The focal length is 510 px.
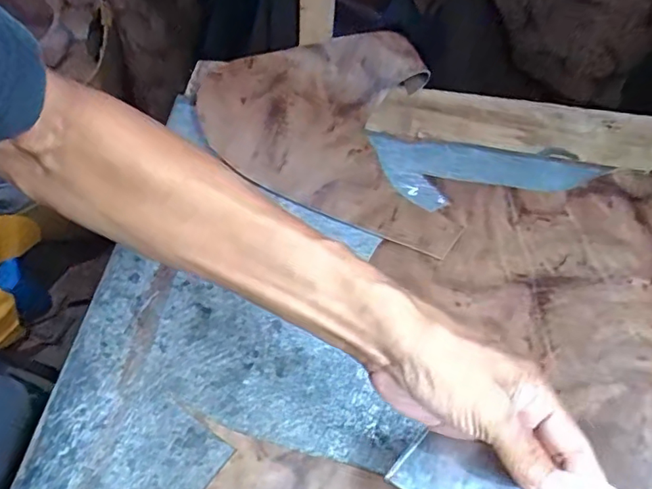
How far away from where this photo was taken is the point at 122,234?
302 millimetres

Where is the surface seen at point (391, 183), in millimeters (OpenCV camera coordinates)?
(68, -63, 536)

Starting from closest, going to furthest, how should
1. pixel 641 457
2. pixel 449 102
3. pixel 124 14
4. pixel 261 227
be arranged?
pixel 261 227
pixel 641 457
pixel 449 102
pixel 124 14

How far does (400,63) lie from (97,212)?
15.76 inches

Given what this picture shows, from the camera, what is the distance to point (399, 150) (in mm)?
555

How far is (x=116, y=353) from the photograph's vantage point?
1.376 feet

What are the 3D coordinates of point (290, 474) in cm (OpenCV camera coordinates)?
(-2.6, 16.8, 37.6)

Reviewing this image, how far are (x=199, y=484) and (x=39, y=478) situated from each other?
4.41 inches

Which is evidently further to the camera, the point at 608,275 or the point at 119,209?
the point at 608,275

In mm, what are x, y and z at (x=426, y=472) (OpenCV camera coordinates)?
(58, 132, 299)

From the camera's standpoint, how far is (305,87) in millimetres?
580

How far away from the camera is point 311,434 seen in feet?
1.311

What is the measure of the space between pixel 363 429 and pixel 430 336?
0.556ft

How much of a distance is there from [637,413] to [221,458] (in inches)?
13.04

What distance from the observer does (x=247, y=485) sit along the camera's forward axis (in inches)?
14.65

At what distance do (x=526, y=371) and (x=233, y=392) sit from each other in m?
0.234

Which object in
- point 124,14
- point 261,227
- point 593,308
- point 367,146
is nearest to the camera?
point 261,227

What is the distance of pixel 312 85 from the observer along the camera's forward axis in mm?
584

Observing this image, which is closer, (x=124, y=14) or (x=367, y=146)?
(x=367, y=146)

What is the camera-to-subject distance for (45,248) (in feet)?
4.764

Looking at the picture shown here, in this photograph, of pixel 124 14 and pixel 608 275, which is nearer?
pixel 608 275

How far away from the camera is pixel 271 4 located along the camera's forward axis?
1.853 feet

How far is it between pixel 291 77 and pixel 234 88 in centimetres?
7.1
